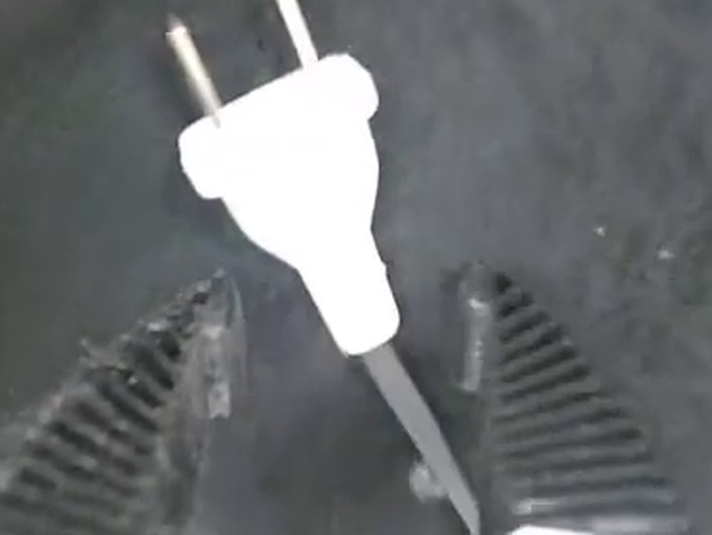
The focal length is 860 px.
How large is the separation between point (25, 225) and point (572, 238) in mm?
75

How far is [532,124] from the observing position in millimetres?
113

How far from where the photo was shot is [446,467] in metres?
0.14

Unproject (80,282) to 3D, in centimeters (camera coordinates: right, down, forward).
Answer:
(-3.8, 0.2, 11.9)

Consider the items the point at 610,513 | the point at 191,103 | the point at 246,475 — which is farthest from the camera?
the point at 246,475

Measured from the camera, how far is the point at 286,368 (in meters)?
0.13

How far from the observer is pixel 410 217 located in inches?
4.65

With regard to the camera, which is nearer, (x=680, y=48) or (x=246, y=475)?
(x=680, y=48)

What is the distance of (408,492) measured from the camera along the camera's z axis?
14.0 centimetres

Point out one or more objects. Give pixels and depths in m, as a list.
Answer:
- loose plug [290, 172]: 0.113 m

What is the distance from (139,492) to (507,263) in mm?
59

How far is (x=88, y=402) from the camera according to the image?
0.10 metres

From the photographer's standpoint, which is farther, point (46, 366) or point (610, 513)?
point (46, 366)

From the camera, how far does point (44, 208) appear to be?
0.11 metres

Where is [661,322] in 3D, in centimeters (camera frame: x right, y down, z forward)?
(4.4, 0.8, 12.9)

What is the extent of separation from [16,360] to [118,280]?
20 mm

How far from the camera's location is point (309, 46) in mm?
106
